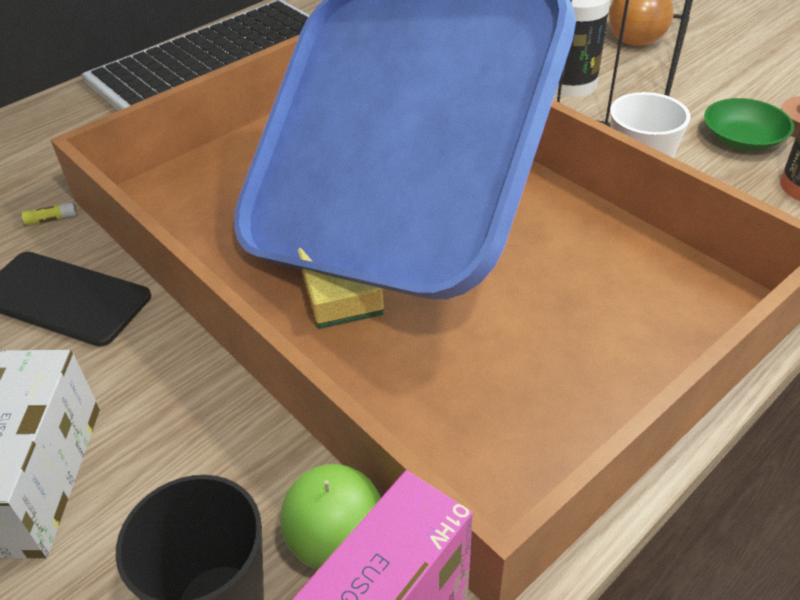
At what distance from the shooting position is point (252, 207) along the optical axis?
2.530 feet

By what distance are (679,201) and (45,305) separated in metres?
0.579

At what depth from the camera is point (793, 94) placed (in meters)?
0.941

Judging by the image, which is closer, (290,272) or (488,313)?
(488,313)

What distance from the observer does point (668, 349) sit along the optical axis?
66.4 centimetres

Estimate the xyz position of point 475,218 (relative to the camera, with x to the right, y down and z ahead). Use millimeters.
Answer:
(58, -63, 623)

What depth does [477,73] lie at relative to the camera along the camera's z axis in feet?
2.183

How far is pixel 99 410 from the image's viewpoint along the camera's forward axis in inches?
25.20

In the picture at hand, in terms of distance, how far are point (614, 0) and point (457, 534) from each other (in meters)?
0.846

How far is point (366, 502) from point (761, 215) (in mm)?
416

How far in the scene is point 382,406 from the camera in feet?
2.073

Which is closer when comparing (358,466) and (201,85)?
(358,466)

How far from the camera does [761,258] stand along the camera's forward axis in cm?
70.0

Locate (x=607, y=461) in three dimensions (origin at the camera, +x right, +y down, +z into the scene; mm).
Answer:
(130, 101, 505)

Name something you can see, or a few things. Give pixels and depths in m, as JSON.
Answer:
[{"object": "tray", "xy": [404, 140], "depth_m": 0.688}, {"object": "phone", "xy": [69, 298], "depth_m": 0.723}]

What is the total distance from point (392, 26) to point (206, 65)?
1.170ft

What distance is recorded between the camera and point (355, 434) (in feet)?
1.787

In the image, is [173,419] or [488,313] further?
[488,313]
